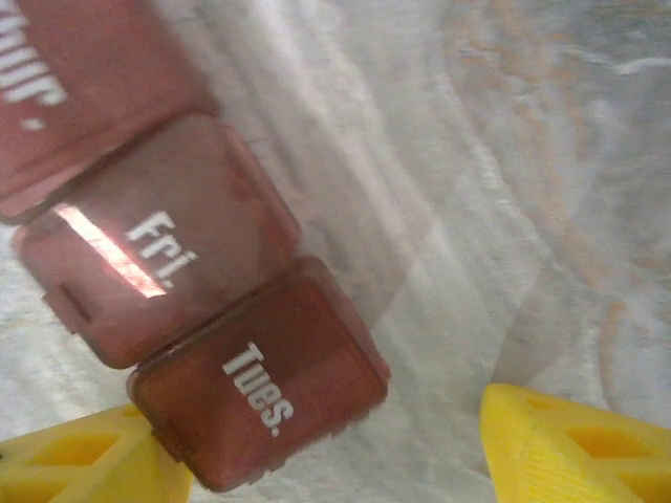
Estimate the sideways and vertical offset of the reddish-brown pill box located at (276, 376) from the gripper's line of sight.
Left by 1.1 cm; up by 2.4 cm.
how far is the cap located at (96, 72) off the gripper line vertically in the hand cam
Up by 7.0 cm.
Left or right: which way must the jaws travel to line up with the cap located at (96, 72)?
Left.
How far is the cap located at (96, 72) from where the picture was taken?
About 5.7 cm.
